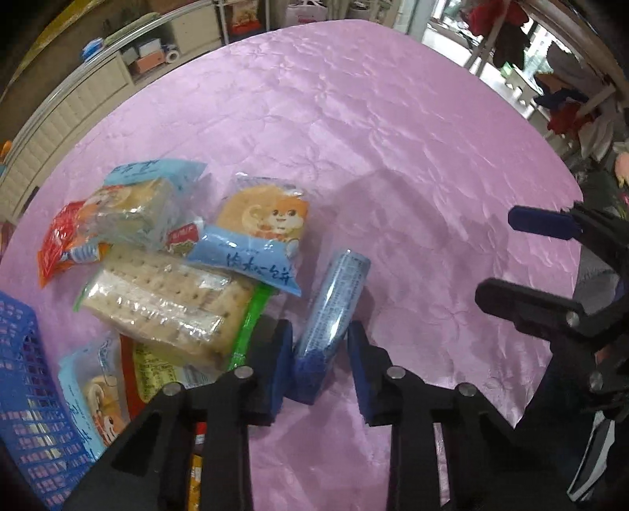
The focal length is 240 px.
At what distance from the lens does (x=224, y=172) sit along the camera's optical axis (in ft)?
0.55

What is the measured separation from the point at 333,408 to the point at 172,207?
0.536 feet

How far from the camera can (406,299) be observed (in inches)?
5.72

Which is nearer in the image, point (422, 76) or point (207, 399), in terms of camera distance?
point (207, 399)

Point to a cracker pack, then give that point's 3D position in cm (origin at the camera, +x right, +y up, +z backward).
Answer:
(169, 307), at (-8.3, -2.4, -11.4)

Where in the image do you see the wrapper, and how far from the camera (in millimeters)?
[267,220], 130 millimeters

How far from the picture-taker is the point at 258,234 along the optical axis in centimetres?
12.5

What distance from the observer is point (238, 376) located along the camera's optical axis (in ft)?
0.23

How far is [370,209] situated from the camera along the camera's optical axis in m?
0.16

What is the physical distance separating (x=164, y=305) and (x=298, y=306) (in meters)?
0.08

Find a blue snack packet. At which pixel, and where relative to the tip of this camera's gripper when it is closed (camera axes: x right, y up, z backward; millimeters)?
[334,311], offset (8, 12, 18)

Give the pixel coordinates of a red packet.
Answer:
(65, 240)

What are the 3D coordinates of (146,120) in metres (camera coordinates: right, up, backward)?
(-0.200, 0.166, -0.187)

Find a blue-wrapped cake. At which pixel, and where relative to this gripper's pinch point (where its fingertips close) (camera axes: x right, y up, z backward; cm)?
(142, 201), offset (-11.4, 7.5, 1.0)

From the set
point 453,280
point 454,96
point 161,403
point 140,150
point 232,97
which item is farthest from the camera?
point 454,96

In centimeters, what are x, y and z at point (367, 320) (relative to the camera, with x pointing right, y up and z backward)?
(2.9, -3.4, -14.0)

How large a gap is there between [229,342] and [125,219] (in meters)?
0.10

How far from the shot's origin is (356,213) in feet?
0.53

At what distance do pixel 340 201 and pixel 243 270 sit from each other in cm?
8.3

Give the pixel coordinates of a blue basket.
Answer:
(28,385)

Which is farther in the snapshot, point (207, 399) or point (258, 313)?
point (258, 313)

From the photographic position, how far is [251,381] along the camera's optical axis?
0.07 metres

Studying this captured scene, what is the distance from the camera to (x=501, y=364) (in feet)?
0.43
